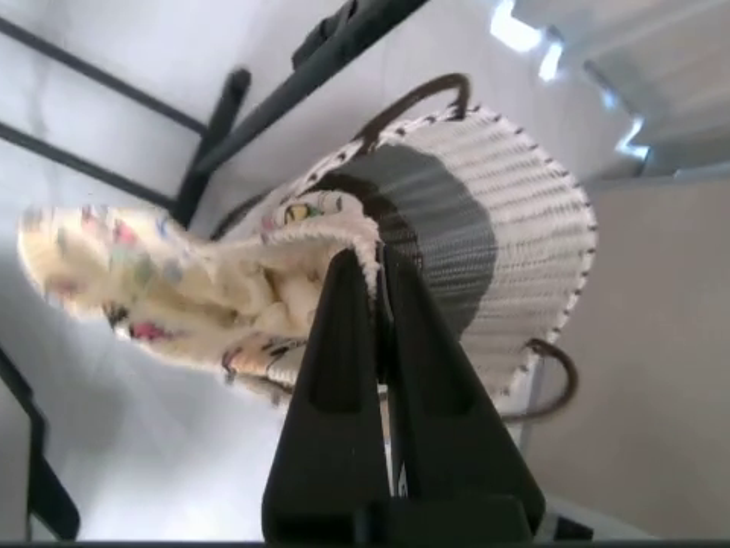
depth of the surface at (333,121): 97.9 cm
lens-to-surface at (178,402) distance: 80.3 cm
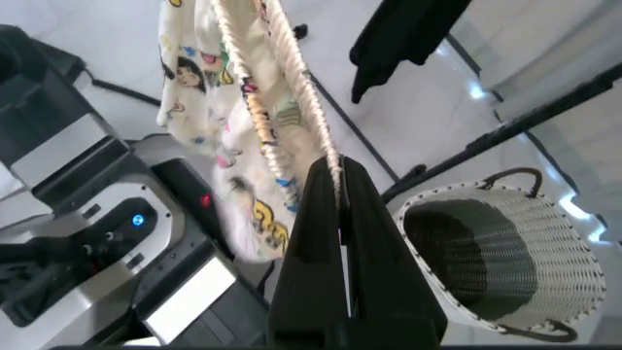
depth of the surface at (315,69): 125.1 cm
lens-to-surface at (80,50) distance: 103.4 cm
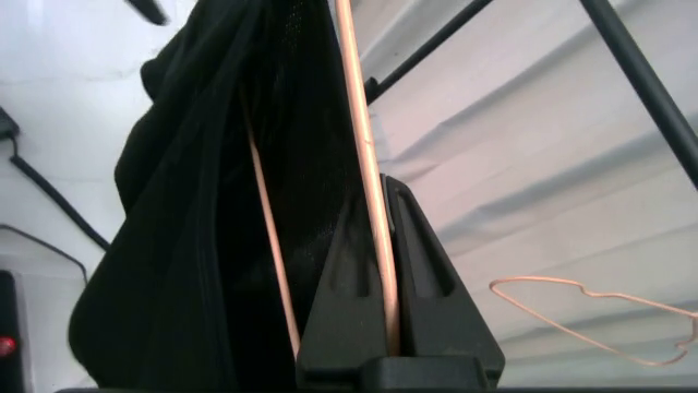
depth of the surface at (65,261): 70.0 cm
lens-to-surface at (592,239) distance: 112.3 cm
